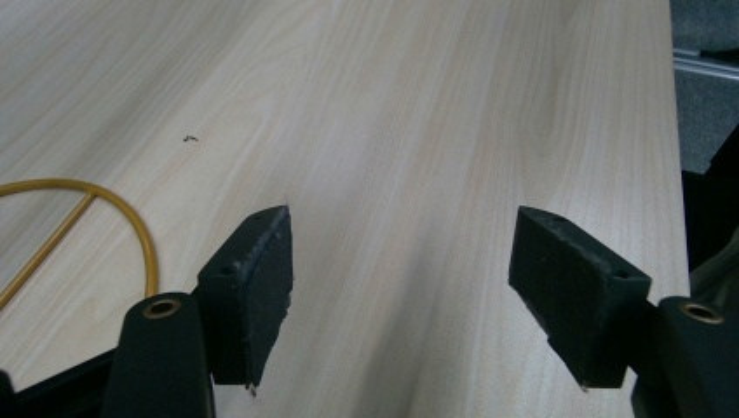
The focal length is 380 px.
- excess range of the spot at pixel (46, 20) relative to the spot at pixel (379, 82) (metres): 0.046
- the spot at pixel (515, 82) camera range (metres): 0.235
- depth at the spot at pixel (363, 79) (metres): 0.242
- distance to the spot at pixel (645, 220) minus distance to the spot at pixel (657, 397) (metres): 0.124
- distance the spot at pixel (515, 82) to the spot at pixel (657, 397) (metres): 0.209
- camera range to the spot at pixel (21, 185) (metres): 0.208
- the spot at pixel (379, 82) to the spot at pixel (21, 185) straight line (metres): 0.212
